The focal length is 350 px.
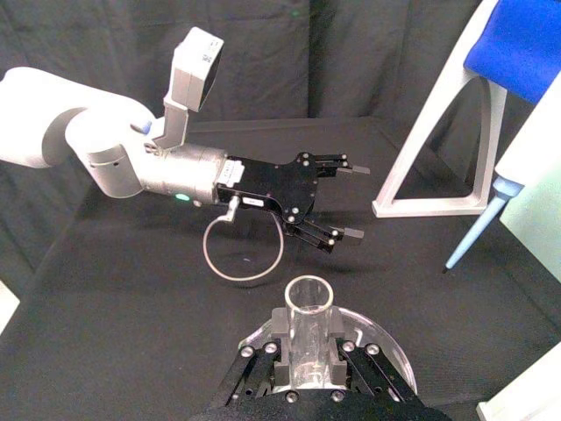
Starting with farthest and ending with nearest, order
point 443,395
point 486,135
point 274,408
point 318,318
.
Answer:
point 486,135, point 443,395, point 318,318, point 274,408

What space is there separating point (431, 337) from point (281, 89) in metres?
0.55

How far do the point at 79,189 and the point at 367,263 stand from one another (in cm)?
78.2

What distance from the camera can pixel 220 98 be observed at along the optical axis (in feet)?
2.37

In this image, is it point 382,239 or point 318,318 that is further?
point 382,239

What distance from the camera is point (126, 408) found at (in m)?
0.28

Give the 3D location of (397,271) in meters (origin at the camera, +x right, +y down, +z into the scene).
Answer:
(0.139, 0.071, 0.405)

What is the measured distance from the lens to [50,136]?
1.144 feet

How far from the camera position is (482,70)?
33.8 cm

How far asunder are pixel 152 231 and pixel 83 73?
464 millimetres

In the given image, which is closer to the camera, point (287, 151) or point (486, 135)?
point (486, 135)

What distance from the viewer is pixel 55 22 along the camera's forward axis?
645mm

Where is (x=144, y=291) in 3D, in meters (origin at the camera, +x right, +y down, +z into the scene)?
(-0.148, 0.088, 0.377)

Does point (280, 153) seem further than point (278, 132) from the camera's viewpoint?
No

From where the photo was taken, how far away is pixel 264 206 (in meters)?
0.34

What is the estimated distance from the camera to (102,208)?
1.615 ft

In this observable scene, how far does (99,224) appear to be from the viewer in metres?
0.47

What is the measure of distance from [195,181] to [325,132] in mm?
429

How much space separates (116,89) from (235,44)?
0.898ft

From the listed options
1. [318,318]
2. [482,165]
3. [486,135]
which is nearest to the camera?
[318,318]

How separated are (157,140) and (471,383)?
0.35 metres

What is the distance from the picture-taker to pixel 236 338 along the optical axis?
33.3 centimetres

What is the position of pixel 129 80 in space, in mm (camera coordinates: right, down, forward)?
(-310, -269, 706)
